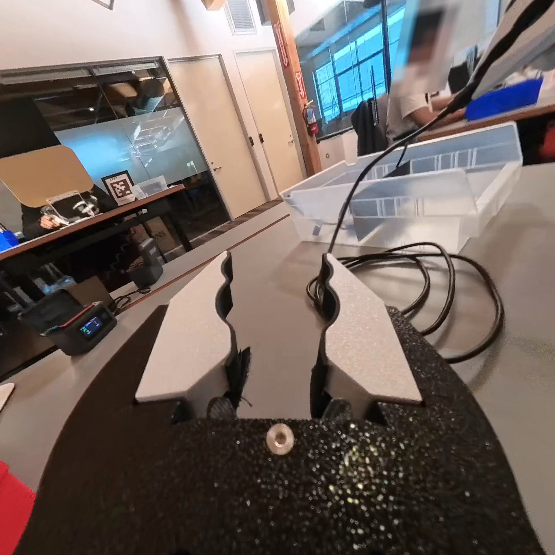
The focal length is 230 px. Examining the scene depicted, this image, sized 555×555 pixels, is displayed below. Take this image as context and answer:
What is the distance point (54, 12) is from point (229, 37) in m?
2.244

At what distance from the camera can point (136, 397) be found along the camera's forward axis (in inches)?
2.40

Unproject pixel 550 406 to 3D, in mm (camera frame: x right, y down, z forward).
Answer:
(158, 74, 135)

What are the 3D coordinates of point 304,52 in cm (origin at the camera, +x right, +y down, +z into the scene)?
(50.6, -422.1, 436.2)

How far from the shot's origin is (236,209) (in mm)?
4405

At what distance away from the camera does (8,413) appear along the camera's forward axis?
11.59 inches

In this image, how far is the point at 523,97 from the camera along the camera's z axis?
3.845ft

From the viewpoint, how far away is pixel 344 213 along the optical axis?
1.078 feet

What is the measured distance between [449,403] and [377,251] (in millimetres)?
310

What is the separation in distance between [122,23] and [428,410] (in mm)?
4709

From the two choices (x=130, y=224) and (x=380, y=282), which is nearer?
(x=380, y=282)

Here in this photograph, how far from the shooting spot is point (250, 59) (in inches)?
157.98

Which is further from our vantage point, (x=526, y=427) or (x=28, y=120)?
(x=28, y=120)

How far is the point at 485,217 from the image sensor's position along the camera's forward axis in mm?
257

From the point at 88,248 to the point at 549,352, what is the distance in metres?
2.019

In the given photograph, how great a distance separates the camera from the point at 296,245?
0.462 m

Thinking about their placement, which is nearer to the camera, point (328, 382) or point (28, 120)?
point (328, 382)
